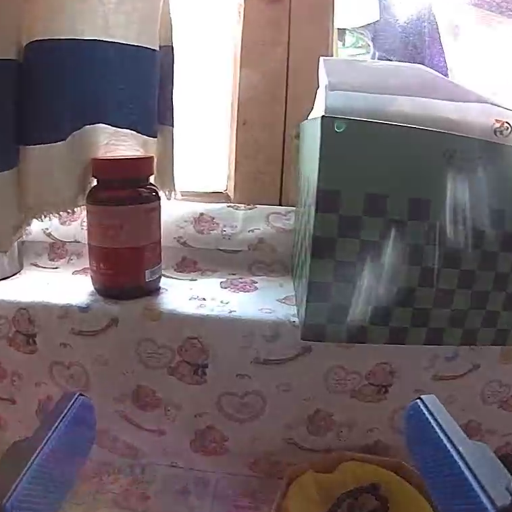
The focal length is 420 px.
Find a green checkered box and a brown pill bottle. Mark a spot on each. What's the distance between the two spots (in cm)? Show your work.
Green checkered box: pixel (426, 237), depth ≈ 22.2 cm
Brown pill bottle: pixel (122, 200), depth ≈ 27.5 cm
Offset across the image ≈ 19.2 cm
Depth offset = 27.5 − 22.2 = 5.3 cm
Total distance = √(offset across the image² + depth offset²) = √(19.2² + 5.3²) = 19.9 cm
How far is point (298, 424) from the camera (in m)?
0.297
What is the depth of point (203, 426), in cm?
30.1
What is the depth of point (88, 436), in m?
0.103
